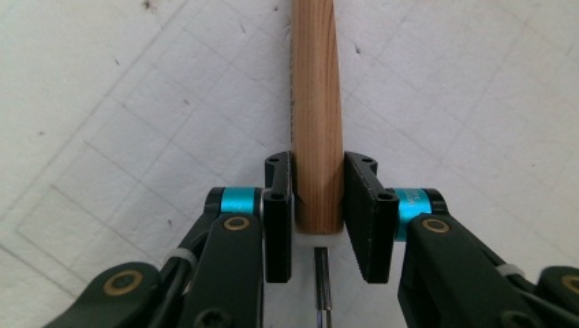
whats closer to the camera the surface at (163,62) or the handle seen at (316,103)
The handle seen at (316,103)
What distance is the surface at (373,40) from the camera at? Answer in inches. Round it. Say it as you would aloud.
Five inches
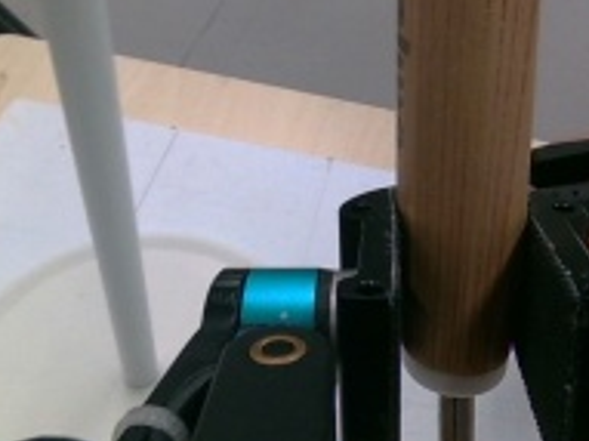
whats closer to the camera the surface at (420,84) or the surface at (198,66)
The surface at (420,84)
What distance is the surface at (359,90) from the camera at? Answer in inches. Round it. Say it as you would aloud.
Sixty-two inches
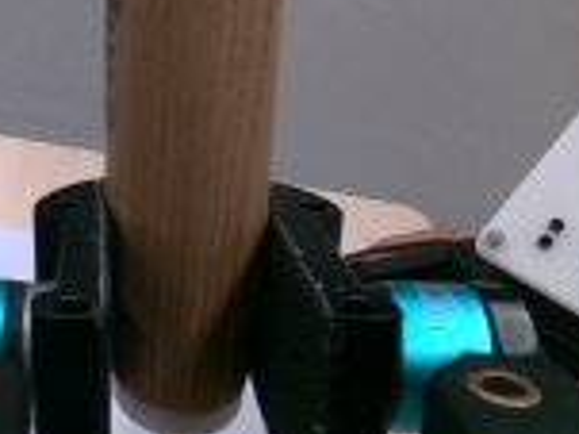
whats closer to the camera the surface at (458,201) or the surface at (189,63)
The surface at (189,63)
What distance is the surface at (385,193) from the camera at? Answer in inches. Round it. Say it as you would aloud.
Sixty-two inches
